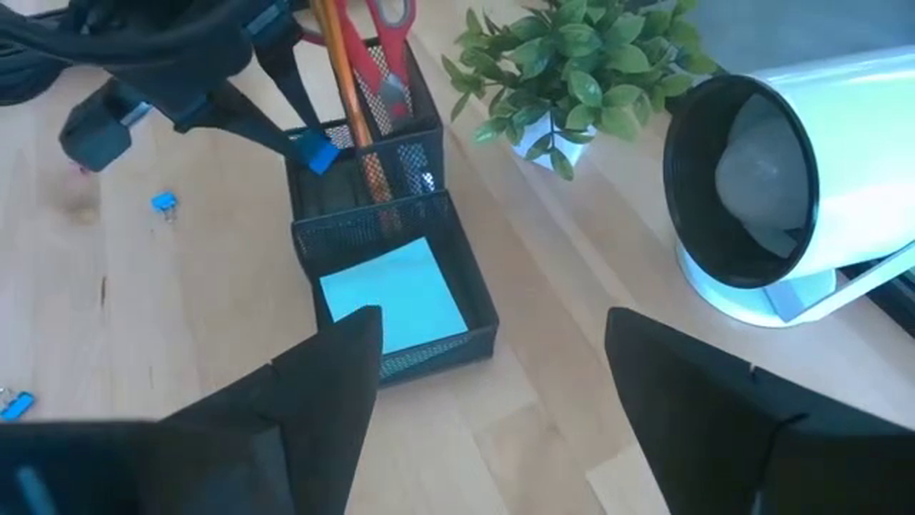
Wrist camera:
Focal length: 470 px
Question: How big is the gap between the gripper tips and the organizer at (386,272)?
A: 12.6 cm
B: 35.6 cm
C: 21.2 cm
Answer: C

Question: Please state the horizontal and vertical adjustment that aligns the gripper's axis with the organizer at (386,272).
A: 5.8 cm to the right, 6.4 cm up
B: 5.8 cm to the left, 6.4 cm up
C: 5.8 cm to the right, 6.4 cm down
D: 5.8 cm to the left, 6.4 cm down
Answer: D

